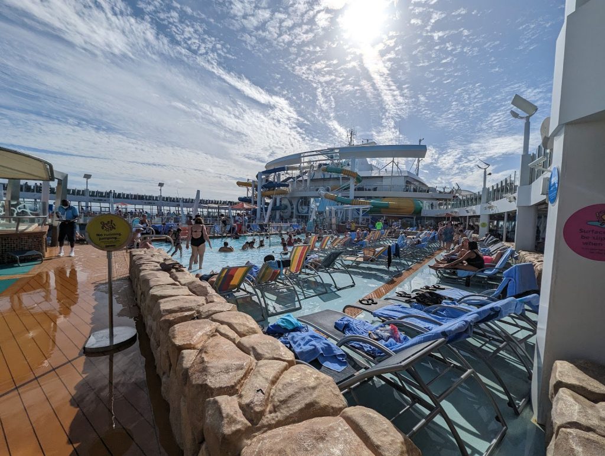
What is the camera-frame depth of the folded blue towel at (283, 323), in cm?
282.8
